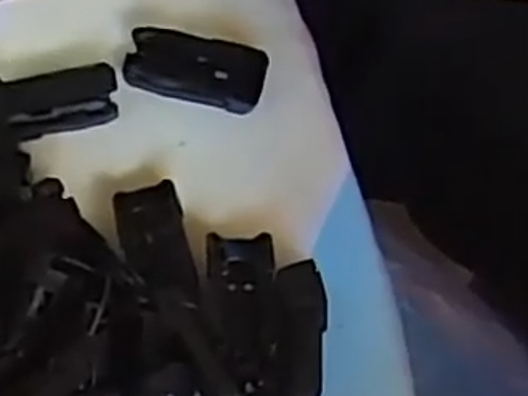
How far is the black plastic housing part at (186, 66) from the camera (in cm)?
32.9
